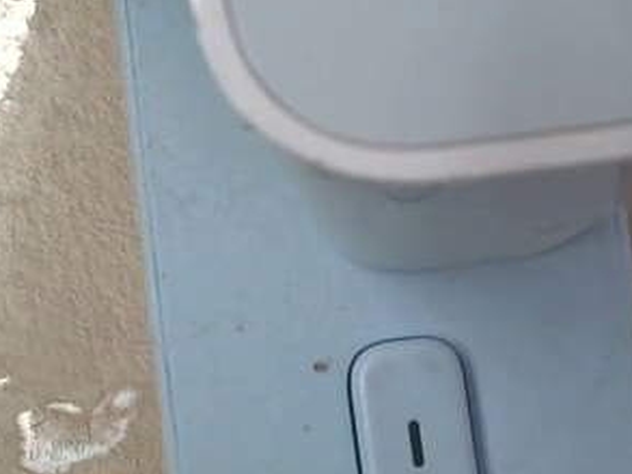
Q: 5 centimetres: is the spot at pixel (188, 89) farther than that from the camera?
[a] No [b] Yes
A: b
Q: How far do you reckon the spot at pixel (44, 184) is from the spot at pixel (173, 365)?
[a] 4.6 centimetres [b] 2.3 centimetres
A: a
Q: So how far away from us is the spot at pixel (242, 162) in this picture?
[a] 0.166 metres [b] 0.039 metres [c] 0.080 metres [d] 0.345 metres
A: c
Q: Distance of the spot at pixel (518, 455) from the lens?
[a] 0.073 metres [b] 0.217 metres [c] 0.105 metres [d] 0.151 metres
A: a
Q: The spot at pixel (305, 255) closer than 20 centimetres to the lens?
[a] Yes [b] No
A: a
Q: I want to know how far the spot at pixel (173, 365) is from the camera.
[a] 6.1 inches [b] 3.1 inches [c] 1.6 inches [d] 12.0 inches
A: b
